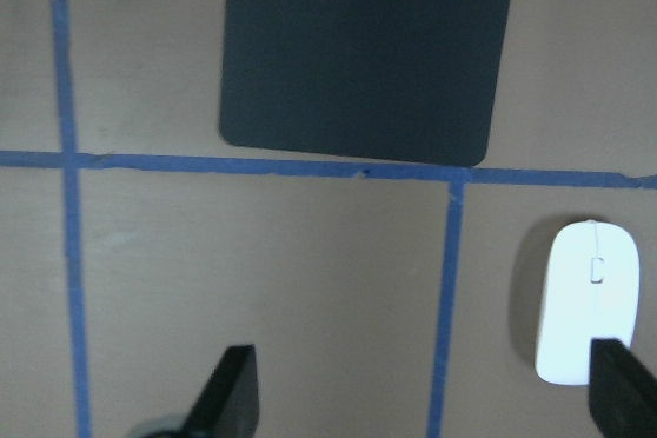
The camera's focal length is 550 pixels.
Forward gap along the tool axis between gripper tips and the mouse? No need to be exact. Approx. 17 cm
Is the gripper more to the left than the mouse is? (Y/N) Y
